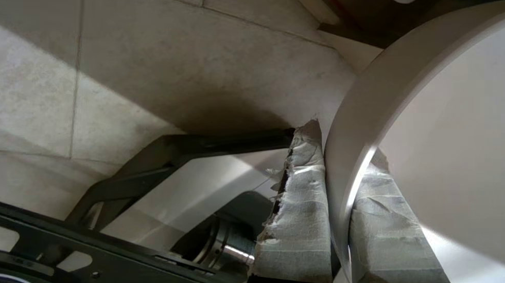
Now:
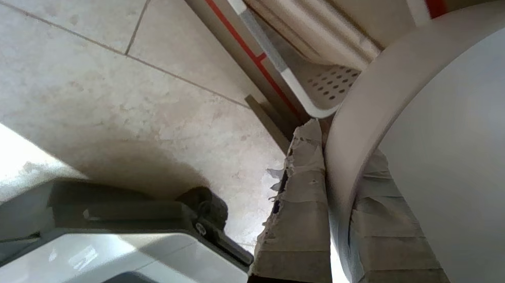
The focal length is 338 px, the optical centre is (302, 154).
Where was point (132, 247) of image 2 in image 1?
[248, 165]
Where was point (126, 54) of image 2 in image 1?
[202, 6]
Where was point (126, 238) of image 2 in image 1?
[241, 156]
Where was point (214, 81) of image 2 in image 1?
[283, 21]
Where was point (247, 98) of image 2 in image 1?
[319, 27]
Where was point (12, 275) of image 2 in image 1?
[156, 200]
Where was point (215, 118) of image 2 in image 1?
[289, 59]
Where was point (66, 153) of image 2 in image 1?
[166, 112]
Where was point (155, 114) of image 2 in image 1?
[235, 63]
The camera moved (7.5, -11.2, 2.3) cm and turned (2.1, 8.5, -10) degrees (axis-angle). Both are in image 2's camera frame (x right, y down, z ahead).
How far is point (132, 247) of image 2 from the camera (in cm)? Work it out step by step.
Match in image 1: (248, 165)
Lens distortion: small
With the camera's turn undone = (248, 165) rotated by (-2.1, -8.5, 10) degrees = (193, 164)
Parallax in y = 164 - 247 = -83 px
Pixels from centre = 164 - 154 = 10 px
Depth = (focal length × move down - pixels from centre × move ahead) / parallax = (338 × (-11.2) - 10 × 2.3) / (-83) = (-3785.6 - 23) / (-83) = -3808.6 / (-83) = 45.9 cm
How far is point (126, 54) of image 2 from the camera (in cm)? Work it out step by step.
Match in image 1: (202, 6)
Lens distortion: small
With the camera's turn undone = (202, 6) rotated by (-2.1, -8.5, 10) degrees = (175, -7)
Parallax in y = -7 - 54 = -61 px
Pixels from centre = -7 - 154 = -161 px
Depth = (focal length × move down - pixels from centre × move ahead) / parallax = (338 × (-11.2) - (-161) × 2.3) / (-61) = (-3785.6 - (-370.3)) / (-61) = -3415.3 / (-61) = 56.0 cm
